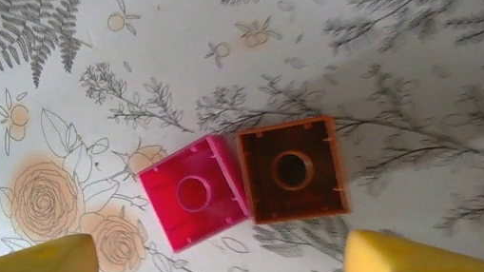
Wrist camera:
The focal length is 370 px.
[request] If a vertical line swept across the image from right to left, which would it hit last: the orange-brown lego at (x=291, y=160) or the pink lego at (x=193, y=186)?
[reply] the pink lego
[request] Which side of the pink lego at (x=193, y=186) needs a block so the orange-brown lego at (x=291, y=160) can't slide sideways into it, left or right, from the camera's view?
[reply] right
